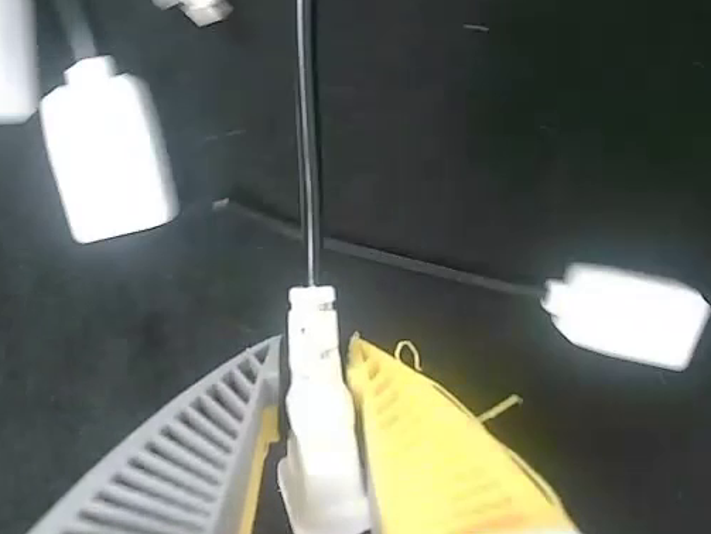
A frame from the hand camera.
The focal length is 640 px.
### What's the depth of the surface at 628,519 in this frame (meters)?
0.282

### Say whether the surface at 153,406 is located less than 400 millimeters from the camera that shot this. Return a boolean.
True

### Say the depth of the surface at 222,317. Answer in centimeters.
24.6

